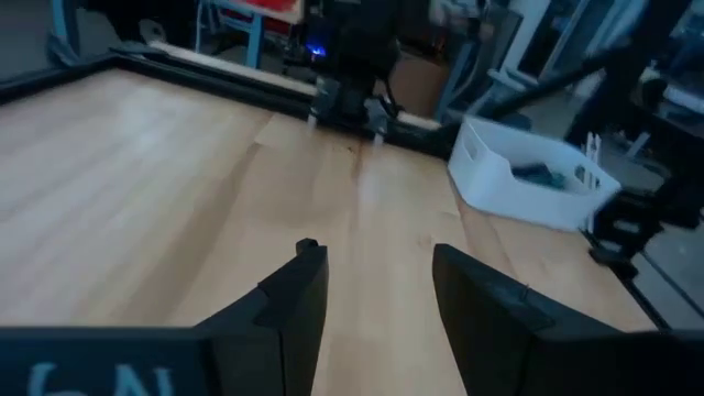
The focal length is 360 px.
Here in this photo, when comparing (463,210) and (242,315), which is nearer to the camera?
(242,315)

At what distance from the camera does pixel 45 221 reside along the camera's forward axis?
0.268 meters

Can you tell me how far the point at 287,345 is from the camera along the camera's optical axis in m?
0.061

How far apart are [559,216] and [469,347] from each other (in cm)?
47.2

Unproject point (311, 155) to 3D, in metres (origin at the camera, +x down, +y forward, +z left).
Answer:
(-0.061, 0.476, 0.057)

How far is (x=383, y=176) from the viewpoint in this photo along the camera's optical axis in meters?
0.483

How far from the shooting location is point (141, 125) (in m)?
0.422

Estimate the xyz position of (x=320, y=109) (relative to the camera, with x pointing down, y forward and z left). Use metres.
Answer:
(-0.144, 0.557, 0.053)

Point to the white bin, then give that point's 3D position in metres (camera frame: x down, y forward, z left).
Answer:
(491,180), at (-0.025, 0.447, -0.172)

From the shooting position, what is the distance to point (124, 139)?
0.388 metres

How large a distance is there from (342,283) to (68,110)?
37.8 centimetres

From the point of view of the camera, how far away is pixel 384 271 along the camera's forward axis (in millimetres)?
328

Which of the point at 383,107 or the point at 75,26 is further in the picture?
the point at 75,26

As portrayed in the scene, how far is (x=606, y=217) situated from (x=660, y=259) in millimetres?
2498

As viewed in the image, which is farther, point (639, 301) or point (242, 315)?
point (639, 301)

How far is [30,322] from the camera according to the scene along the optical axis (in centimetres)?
20.6

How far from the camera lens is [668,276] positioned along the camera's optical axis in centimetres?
224.3

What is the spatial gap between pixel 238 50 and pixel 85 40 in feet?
3.614
